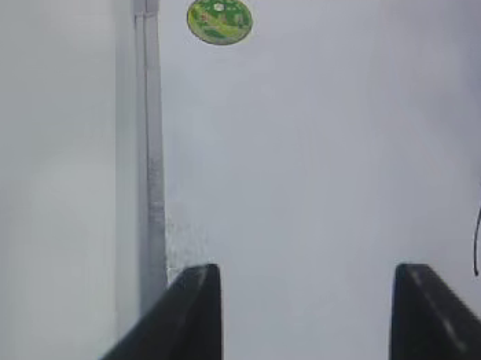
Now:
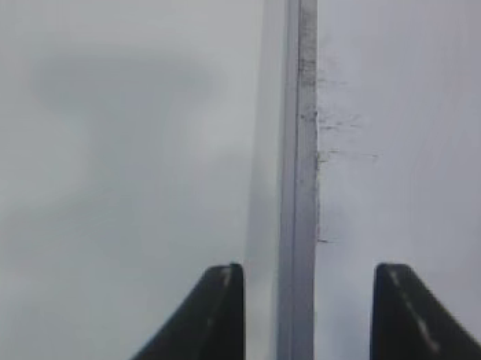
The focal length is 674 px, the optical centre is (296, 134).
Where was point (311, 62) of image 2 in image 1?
[163, 207]
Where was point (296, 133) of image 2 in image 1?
[153, 280]
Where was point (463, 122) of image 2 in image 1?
[291, 250]
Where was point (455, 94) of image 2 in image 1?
[284, 223]
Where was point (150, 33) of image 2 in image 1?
[16, 194]
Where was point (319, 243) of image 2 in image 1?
out of view
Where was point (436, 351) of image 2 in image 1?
on the gripper
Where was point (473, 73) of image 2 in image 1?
[298, 201]
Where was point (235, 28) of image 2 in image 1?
[94, 178]
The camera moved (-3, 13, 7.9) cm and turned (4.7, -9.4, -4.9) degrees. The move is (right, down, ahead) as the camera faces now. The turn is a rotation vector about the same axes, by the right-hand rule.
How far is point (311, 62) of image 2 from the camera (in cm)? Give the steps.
Same point in image 1: (163, 207)
Lens distortion: small
Without the rotation = (163, 207) rotated by (-4.7, 9.4, 4.9) degrees = (266, 255)
Parallax in y = 255 - 62 = 193 px
Pixels from centre = 255 - 134 = 121 px
Depth = (focal length * move down - pixels from centre * move ahead) / parallax = (674 * 13 - 121 * 7.9) / 193 = (8762 - 955.9) / 193 = 7806.1 / 193 = 40.4 cm
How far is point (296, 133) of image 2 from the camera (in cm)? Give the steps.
Same point in image 1: (153, 280)
Lens distortion: small
Without the rotation = (153, 280) rotated by (-4.7, 9.4, 4.9) degrees = (250, 327)
Parallax in y = 327 - 133 = 194 px
Pixels from centre = 327 - 134 = 193 px
Depth = (focal length * move down - pixels from centre * move ahead) / parallax = (674 * 13 - 193 * 7.9) / 194 = (8762 - 1524.7) / 194 = 7237.3 / 194 = 37.3 cm
